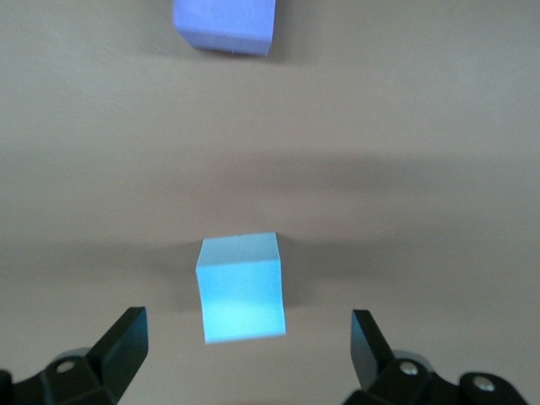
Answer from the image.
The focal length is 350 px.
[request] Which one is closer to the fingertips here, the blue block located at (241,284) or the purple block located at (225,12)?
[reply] blue block
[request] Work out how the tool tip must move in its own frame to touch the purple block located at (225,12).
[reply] 0.7 inches left, then 6.3 inches up, then 2.4 inches forward
